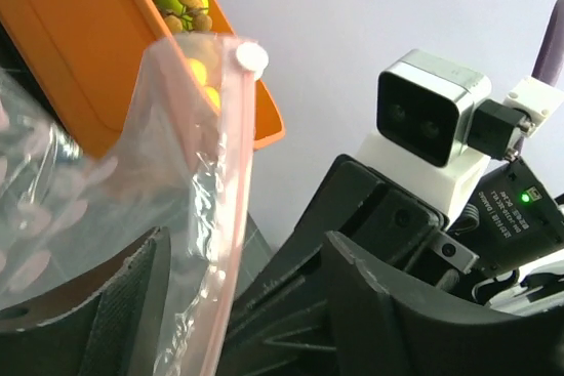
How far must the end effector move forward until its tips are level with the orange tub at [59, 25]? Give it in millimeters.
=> 274 mm in the pointing direction.
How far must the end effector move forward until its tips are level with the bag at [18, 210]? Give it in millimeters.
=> 114 mm in the pointing direction.
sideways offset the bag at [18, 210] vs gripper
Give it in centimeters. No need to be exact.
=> Should be 19 cm to the left.
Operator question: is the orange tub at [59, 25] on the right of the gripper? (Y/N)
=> N
